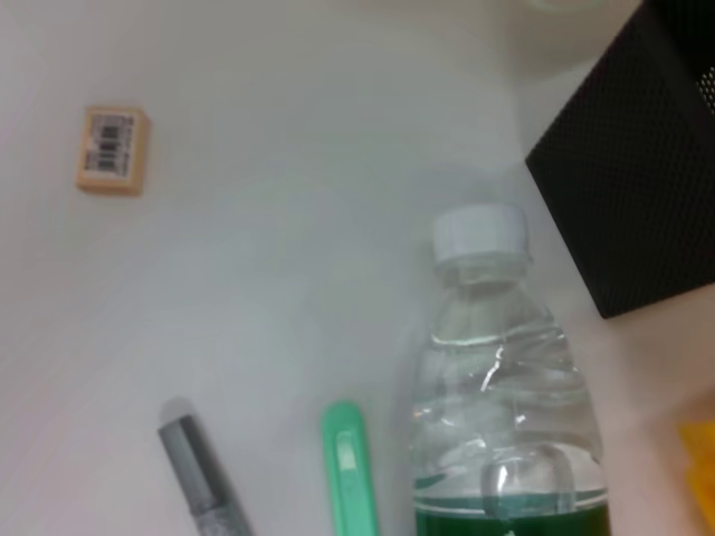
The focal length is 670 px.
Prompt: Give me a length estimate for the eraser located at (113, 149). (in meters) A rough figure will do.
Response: Around 0.03 m.

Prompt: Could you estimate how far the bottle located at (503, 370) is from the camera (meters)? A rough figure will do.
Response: Around 0.20 m.

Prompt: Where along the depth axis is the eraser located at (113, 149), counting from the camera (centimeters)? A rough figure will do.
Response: Around 26 cm.

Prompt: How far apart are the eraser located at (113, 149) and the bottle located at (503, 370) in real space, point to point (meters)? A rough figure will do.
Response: Around 0.16 m.

